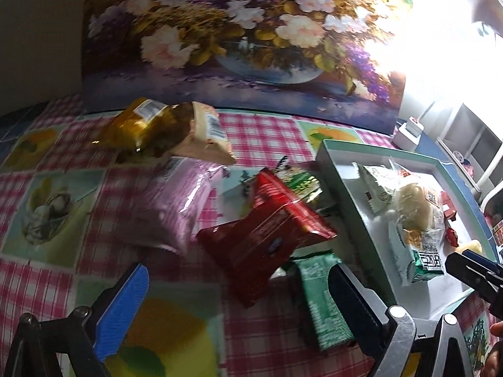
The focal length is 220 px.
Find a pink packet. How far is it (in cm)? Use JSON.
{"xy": [168, 209], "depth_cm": 14.9}
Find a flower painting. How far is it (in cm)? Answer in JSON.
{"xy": [284, 34], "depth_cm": 25.9}
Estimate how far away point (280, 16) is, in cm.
24.1
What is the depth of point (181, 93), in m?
0.306
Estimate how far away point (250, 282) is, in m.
0.143
